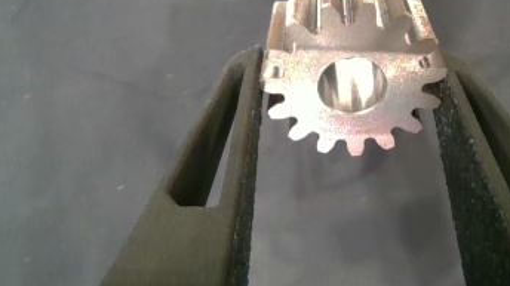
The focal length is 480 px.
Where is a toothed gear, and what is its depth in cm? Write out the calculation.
Location: (350, 27)
Edge pixels: (267, 43), (445, 74)
Span in pixels = sqrt((445 - 267)**2 + (74 - 43)**2) = 181 px
True span ~ 4.0 cm
Distance = focal length * true span / span in pixels = 480 * 4.0 / 181 = 10.6 cm
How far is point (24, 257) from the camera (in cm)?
23.7
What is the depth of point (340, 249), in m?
0.255
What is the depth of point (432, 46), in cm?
10.5
